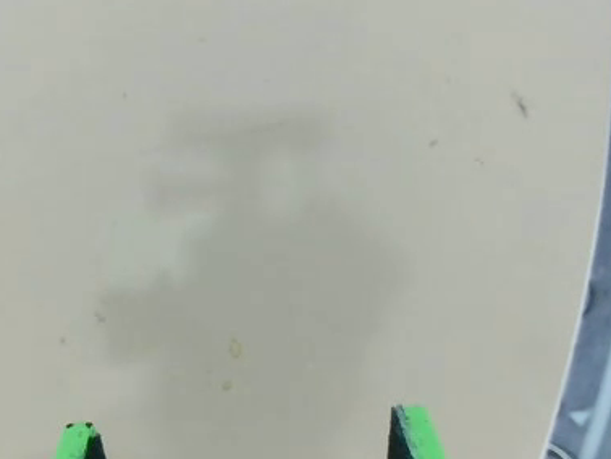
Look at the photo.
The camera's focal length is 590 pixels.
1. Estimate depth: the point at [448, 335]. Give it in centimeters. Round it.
34
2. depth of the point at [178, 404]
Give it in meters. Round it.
0.31
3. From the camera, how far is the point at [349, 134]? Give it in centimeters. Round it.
32
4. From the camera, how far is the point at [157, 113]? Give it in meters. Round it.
0.30
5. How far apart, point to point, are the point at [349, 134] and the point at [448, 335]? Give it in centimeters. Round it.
13
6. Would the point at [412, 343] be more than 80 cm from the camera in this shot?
no
